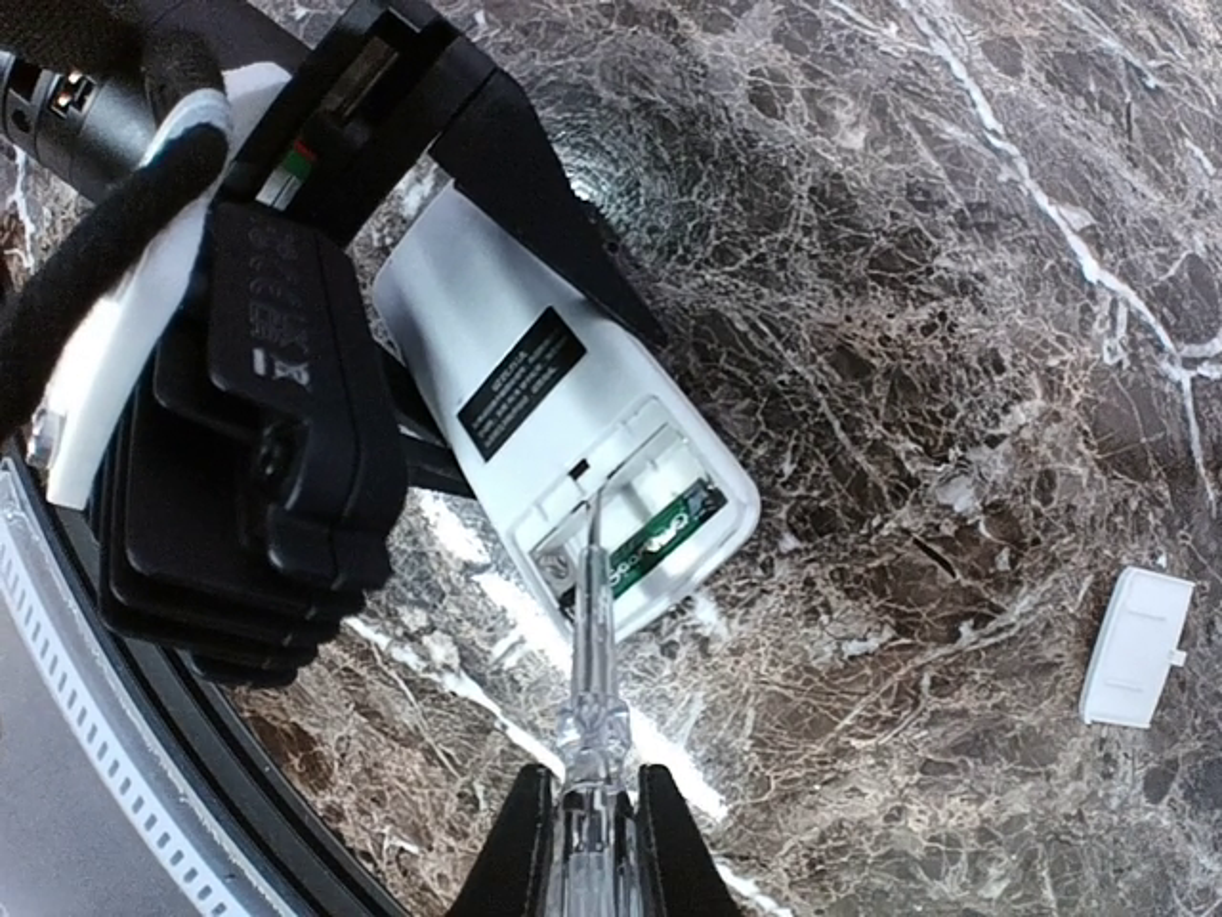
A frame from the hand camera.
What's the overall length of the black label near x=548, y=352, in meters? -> 0.035 m
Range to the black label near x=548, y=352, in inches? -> 5.9 in
